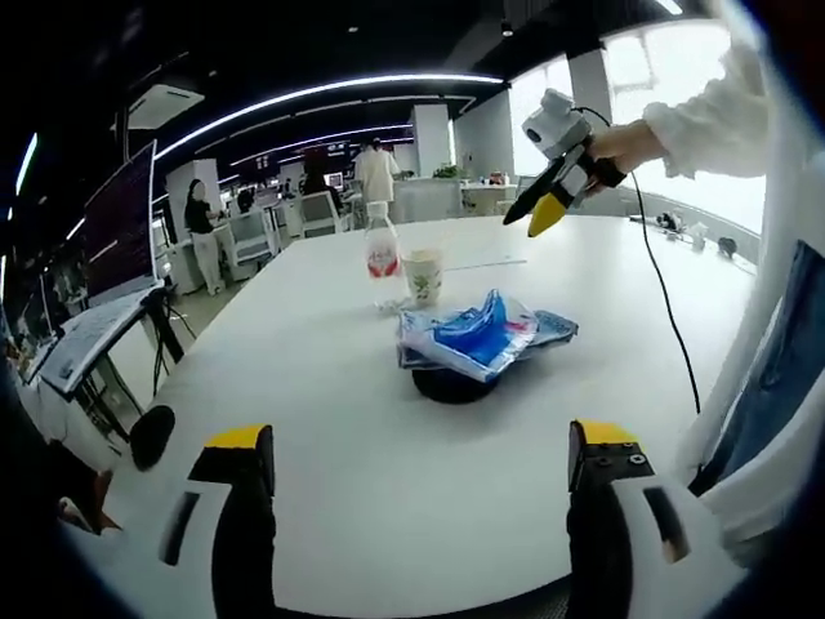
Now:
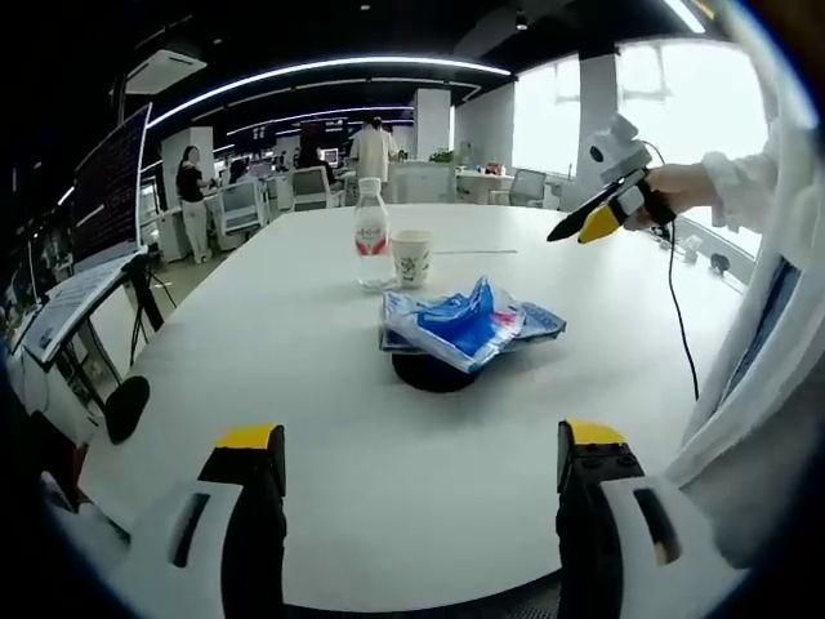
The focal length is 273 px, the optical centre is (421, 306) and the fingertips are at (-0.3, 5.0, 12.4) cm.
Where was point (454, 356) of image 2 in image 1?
[470, 367]
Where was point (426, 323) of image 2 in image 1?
[441, 338]
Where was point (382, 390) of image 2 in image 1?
[402, 406]
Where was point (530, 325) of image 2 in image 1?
[543, 332]
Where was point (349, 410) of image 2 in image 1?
[371, 427]
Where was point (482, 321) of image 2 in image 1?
[496, 332]
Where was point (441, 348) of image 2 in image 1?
[458, 361]
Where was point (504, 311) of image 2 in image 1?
[517, 320]
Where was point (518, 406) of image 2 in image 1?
[535, 413]
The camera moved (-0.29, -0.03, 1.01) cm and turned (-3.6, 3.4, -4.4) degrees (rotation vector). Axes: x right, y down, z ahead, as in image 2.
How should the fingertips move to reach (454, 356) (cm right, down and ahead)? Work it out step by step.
Same point in image 1: (470, 367)
Lens distortion: small
Corrected for the turn = (470, 367) rotated by (3.6, -3.4, 4.4) degrees = (449, 352)
Shift in x = 449 - 454 = -5 px, too small to triangulate
Depth ≈ 21.8 cm
Right of the camera = (x - centre x) · depth / focal length = (454 - 421) · 21.8 / 273 = 2.6 cm
Down from the camera = (y - centre y) · depth / focal length = (356 - 306) · 21.8 / 273 = 4.0 cm
From the fingertips = (right, down, depth) - fingertips = (2.6, 4.0, 21.8) - (-0.3, 5.0, 12.4) = (2.9, -1.0, 9.4) cm
Between the fingers? no
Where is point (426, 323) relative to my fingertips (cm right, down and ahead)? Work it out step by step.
Same point in image 1: (441, 338)
Lens distortion: small
Corrected for the turn = (441, 338) rotated by (3.6, -3.4, 4.4) degrees = (423, 321)
Shift in x = 423 - 426 = -3 px, too small to triangulate
Depth ≈ 23.1 cm
Right of the camera = (x - centre x) · depth / focal length = (426 - 421) · 23.1 / 273 = 0.4 cm
Down from the camera = (y - centre y) · depth / focal length = (323 - 306) · 23.1 / 273 = 1.4 cm
From the fingertips = (right, down, depth) - fingertips = (0.4, 1.4, 23.1) - (-0.3, 5.0, 12.4) = (0.7, -3.6, 10.7) cm
Between the fingers? no
